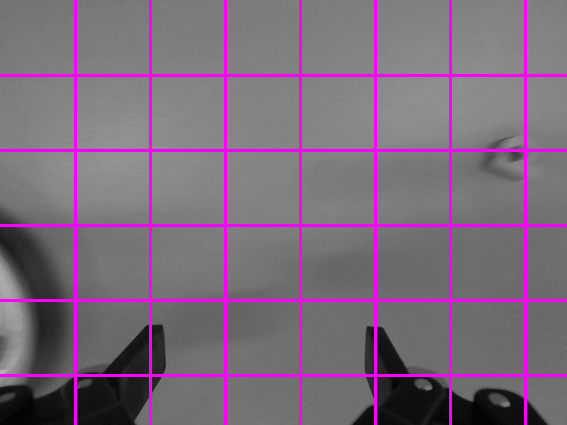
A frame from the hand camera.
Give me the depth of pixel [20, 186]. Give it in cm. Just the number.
25
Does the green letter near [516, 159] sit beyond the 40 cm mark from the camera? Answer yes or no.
No.
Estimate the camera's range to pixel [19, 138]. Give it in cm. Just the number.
25
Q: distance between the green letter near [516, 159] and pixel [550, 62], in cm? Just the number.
7
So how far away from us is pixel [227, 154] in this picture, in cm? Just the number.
25
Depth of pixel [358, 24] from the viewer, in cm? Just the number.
23
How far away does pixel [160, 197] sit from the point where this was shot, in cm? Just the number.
25
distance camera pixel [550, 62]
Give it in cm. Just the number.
23
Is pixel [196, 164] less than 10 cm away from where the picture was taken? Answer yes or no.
No.
